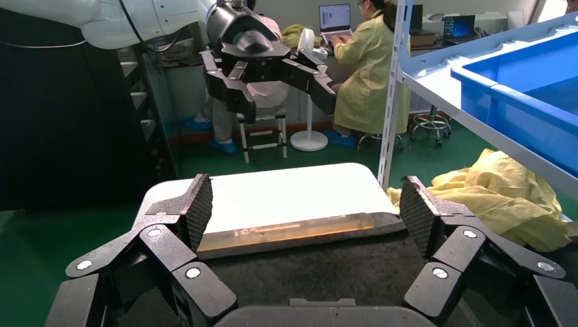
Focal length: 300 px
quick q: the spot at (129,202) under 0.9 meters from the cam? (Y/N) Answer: N.
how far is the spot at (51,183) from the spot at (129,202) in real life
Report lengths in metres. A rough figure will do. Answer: Going straight from the spot at (129,202) to the spot at (51,183) covers 0.5 meters.
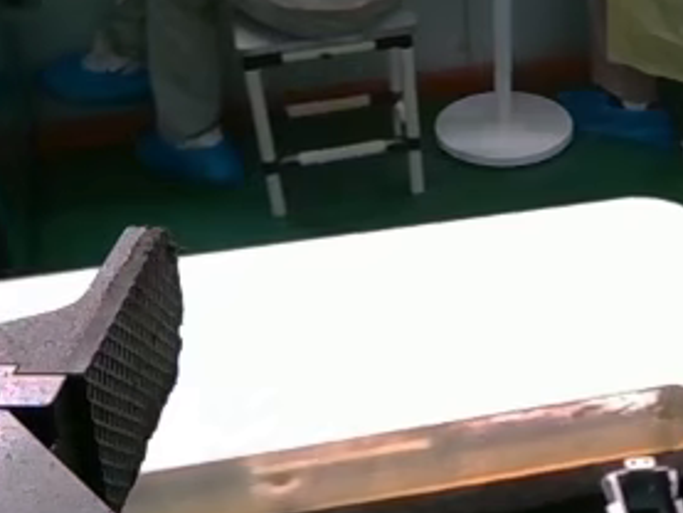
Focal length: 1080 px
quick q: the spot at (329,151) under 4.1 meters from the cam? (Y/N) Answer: Y.
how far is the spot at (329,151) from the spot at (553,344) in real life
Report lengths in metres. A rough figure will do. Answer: Going straight from the spot at (553,344) to the spot at (329,151) covers 1.7 meters.
